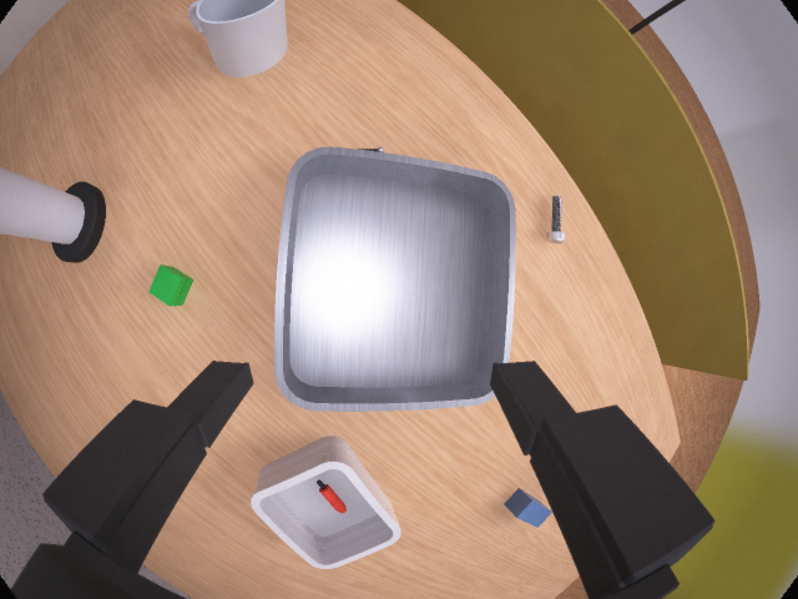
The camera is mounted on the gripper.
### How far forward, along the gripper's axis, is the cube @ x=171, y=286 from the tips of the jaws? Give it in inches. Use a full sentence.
The gripper's remaining advance to be level with the cube @ x=171, y=286 is 4.7 inches.

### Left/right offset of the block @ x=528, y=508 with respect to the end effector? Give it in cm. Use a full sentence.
Measured sideways from the fingers, the position of the block @ x=528, y=508 is 17.6 centimeters right.

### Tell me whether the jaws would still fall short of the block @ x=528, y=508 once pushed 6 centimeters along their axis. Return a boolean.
true

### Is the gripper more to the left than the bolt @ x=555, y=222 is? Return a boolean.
true

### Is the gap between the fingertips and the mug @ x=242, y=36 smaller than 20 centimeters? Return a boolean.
false

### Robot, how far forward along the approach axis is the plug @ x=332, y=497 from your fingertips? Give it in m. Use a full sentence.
Projected onto the approach axis, the distance from the fingertips to the plug @ x=332, y=497 comes to 0.099 meters.

